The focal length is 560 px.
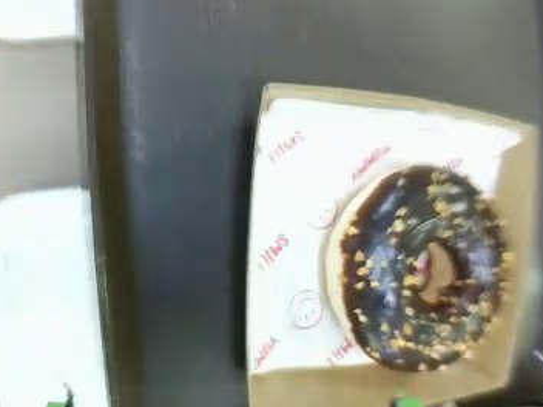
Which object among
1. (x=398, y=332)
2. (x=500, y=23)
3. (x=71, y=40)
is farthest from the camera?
(x=71, y=40)

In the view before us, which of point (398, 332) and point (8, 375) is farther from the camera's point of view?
point (8, 375)

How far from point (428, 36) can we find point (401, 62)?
23 millimetres

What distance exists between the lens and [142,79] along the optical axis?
213mm

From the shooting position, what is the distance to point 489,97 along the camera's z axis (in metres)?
0.283

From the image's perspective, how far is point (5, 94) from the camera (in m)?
0.377

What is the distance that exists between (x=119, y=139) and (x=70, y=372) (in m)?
0.264

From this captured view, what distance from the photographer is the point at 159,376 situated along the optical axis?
8.57 inches

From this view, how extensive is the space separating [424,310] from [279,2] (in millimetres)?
146

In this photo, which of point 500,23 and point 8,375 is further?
point 8,375

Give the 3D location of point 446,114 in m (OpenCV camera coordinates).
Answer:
(0.073, -0.038, 0.225)

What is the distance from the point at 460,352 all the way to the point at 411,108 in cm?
10.9

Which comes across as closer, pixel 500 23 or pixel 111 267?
pixel 111 267

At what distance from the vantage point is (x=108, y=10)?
201mm

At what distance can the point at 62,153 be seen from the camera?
1.298 feet

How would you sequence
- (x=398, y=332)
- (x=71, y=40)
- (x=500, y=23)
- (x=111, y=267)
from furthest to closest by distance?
(x=71, y=40) > (x=500, y=23) > (x=398, y=332) > (x=111, y=267)

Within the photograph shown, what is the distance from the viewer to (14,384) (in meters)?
0.365

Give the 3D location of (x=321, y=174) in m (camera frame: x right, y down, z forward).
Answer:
(0.020, -0.011, 0.217)

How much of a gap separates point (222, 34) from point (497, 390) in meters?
0.225

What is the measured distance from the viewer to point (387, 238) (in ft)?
0.710

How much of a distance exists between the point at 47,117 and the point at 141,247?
0.225m

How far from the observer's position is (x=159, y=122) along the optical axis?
0.216m

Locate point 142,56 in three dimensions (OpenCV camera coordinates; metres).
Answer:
(-0.050, -0.059, 0.212)
